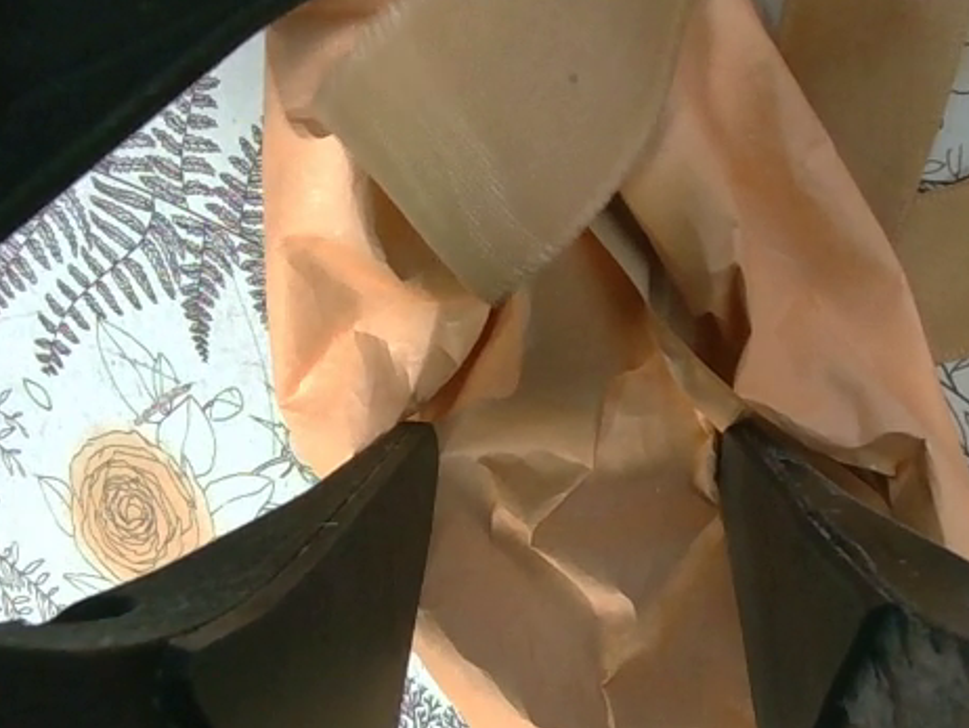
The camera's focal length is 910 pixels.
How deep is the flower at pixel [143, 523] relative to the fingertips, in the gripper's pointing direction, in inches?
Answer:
0.6 inches.
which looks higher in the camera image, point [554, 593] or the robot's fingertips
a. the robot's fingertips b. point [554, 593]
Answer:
a
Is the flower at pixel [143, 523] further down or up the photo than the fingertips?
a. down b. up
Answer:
a
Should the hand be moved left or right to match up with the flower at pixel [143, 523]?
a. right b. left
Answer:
b
